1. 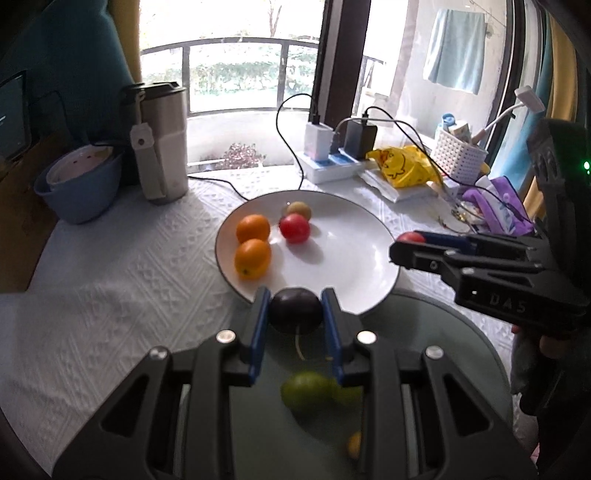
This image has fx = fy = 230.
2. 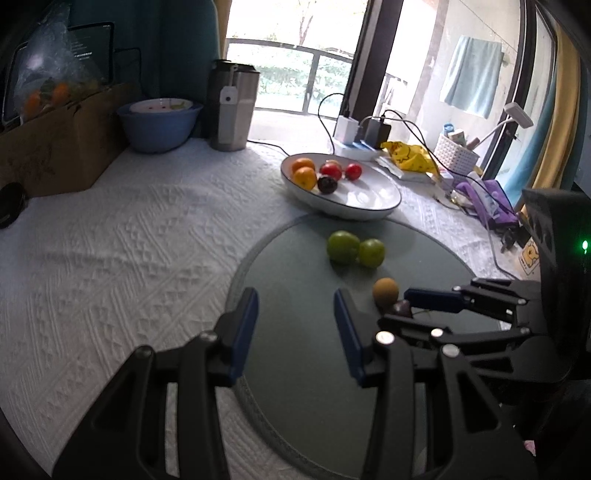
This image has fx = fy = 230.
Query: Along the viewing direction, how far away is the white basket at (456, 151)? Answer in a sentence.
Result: Looking through the camera, the white basket at (456, 151) is about 0.415 meters away.
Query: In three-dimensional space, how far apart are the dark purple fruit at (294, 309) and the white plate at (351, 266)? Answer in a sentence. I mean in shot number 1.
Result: A string stretched from the dark purple fruit at (294, 309) to the white plate at (351, 266) would measure 0.129 meters.
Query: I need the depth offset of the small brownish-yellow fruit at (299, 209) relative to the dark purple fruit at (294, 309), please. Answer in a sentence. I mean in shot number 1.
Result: Depth-wise, the small brownish-yellow fruit at (299, 209) exceeds the dark purple fruit at (294, 309) by 0.144 meters.
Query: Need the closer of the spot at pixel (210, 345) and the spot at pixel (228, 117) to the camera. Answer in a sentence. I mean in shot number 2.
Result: Of the two, the spot at pixel (210, 345) and the spot at pixel (228, 117), the one nearest the camera is the spot at pixel (210, 345).
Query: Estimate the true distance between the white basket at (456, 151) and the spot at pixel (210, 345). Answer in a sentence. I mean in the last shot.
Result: In the real scene, the white basket at (456, 151) and the spot at pixel (210, 345) are separated by 0.601 meters, point to point.
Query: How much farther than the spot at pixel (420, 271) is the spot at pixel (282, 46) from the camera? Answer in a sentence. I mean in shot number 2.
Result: Relative to the spot at pixel (420, 271), the spot at pixel (282, 46) is further back by 1.112 meters.
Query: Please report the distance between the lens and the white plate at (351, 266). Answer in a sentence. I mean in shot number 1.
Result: The distance between the lens and the white plate at (351, 266) is 0.222 meters.
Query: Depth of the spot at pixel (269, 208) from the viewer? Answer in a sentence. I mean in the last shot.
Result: The distance from the camera to the spot at pixel (269, 208) is 0.267 meters.
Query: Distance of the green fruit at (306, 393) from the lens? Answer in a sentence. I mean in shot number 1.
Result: The distance from the camera to the green fruit at (306, 393) is 0.114 meters.
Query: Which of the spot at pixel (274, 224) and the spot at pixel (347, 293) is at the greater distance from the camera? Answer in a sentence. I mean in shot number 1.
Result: Between the spot at pixel (274, 224) and the spot at pixel (347, 293), the object deeper in the scene is the spot at pixel (274, 224).
